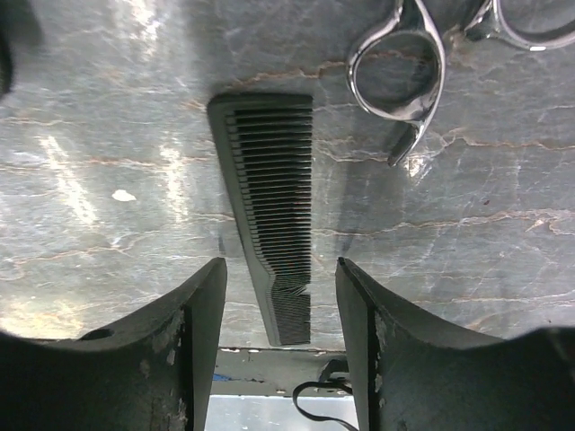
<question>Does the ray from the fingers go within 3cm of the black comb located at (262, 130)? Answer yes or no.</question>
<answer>no</answer>
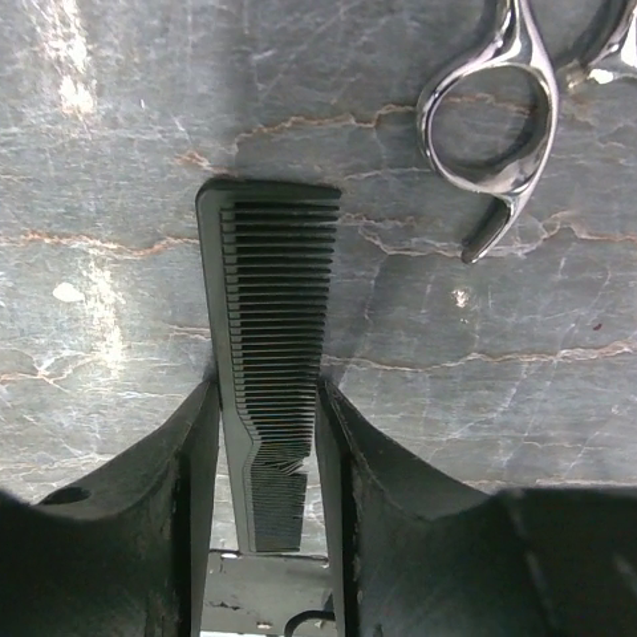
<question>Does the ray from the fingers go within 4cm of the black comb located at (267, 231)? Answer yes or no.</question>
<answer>no</answer>
